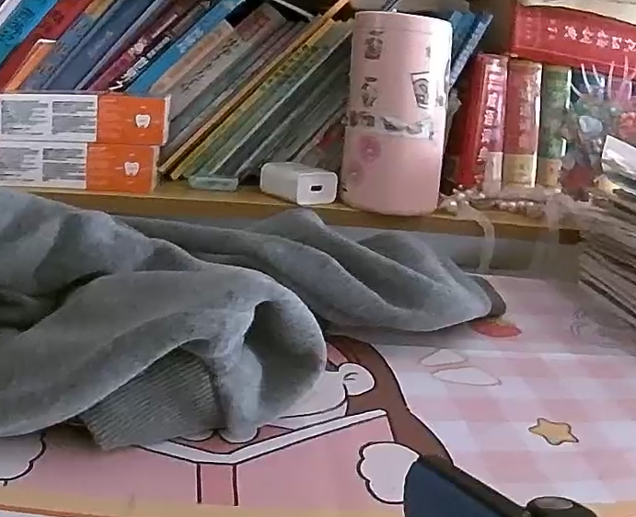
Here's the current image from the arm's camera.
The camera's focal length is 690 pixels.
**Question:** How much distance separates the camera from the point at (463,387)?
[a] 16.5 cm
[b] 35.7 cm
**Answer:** b

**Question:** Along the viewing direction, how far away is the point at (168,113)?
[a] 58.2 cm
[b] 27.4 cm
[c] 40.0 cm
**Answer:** a

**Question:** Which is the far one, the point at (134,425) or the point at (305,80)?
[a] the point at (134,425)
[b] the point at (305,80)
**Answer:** b

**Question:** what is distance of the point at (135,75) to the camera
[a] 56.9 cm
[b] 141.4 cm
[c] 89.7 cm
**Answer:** a

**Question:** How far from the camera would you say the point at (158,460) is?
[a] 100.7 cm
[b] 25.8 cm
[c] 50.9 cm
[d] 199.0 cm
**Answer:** b

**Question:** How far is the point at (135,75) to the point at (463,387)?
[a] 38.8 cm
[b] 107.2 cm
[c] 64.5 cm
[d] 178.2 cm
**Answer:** a

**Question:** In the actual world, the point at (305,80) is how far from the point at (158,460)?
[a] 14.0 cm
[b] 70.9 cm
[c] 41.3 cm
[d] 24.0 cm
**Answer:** c

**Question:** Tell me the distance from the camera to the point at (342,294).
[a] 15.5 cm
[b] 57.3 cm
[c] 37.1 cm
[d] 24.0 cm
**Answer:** c

